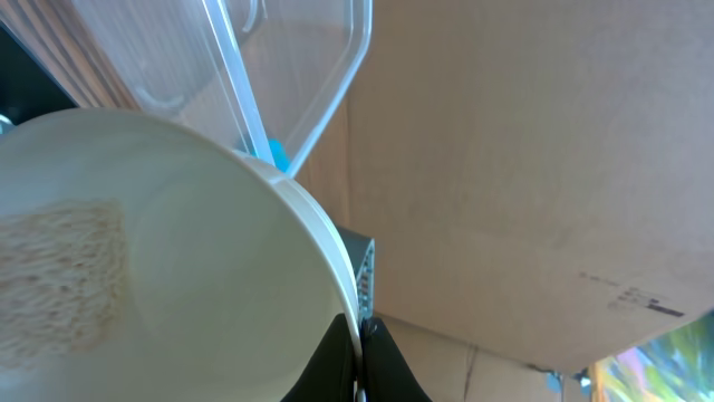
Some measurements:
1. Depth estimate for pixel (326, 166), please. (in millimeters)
622
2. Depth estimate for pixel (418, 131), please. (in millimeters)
631
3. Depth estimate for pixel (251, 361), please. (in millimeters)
137
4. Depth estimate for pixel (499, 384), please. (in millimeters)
1279
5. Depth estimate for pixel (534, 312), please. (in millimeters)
983
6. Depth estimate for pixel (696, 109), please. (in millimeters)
458
